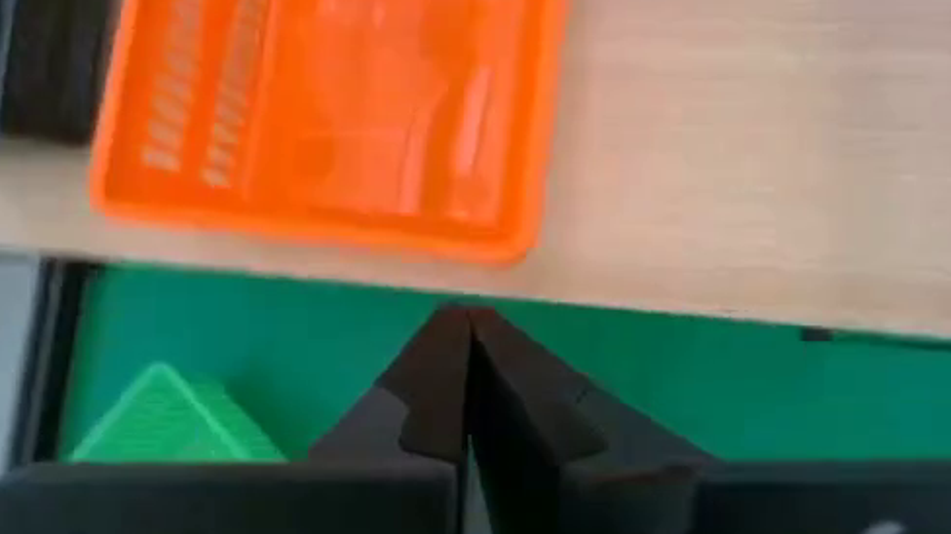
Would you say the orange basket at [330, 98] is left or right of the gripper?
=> Left
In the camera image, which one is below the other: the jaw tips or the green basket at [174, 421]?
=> The green basket at [174, 421]
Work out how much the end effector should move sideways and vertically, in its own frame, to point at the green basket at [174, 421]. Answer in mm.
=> 133 mm left, then 154 mm down
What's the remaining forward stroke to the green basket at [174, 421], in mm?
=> Approx. 179 mm
